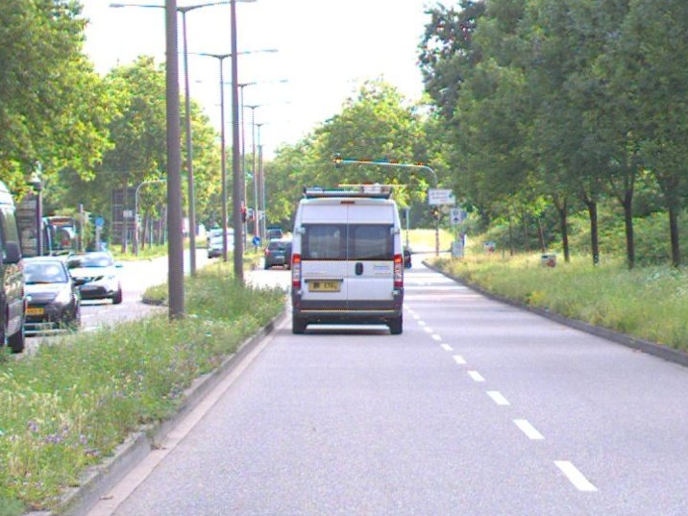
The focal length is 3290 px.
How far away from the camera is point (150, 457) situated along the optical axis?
21476 millimetres

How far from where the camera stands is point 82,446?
2055 centimetres

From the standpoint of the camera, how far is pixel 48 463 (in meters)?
17.8

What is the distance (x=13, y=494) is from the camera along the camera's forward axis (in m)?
16.2

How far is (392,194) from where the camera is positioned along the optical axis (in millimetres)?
60173

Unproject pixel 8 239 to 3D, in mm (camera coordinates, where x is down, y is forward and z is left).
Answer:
(-271, 48383, 4899)

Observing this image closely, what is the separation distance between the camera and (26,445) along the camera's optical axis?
1879 cm

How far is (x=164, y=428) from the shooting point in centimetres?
2425

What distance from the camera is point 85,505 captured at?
58.1 feet

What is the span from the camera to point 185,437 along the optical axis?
82.0 feet
